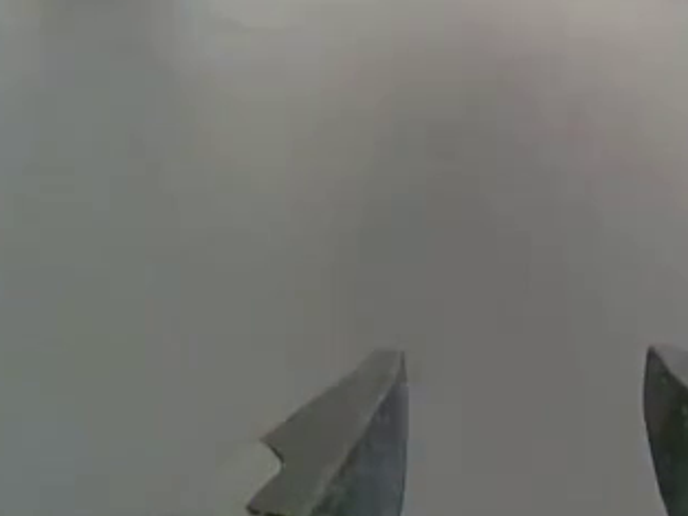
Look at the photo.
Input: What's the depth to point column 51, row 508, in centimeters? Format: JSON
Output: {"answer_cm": 19.9}
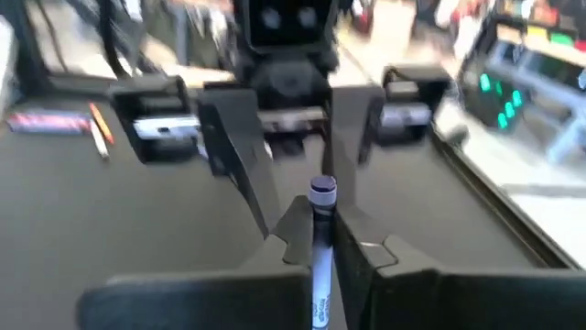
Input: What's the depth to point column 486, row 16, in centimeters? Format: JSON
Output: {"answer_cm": 320.1}
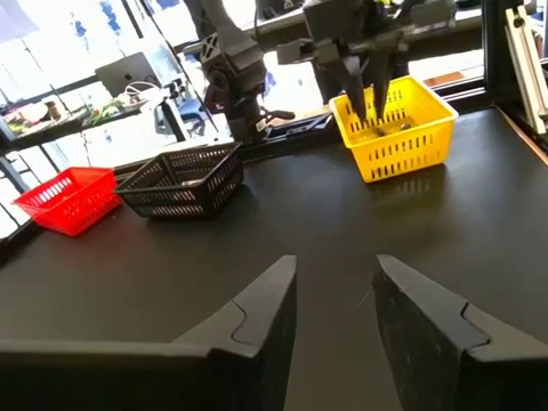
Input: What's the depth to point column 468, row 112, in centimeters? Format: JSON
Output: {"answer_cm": 47.8}
